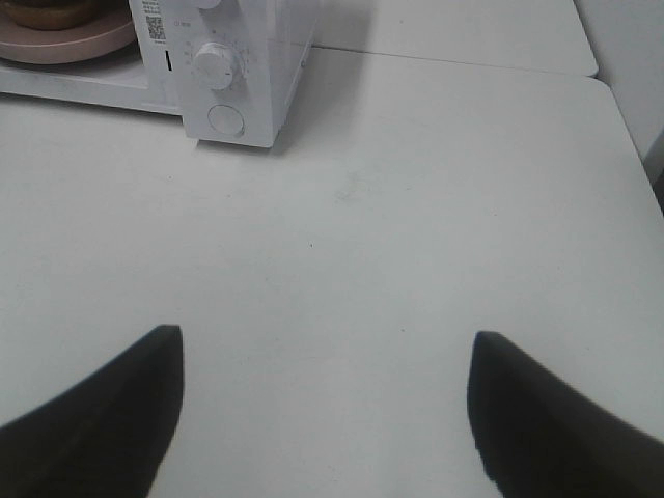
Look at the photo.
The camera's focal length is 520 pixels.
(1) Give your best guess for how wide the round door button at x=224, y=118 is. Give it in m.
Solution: approx. 0.035 metres
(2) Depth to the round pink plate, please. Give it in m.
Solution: approx. 0.553 metres
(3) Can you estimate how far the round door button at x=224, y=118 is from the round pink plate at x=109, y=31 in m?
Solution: approx. 0.169 metres
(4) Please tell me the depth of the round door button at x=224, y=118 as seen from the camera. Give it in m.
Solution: approx. 0.511 metres
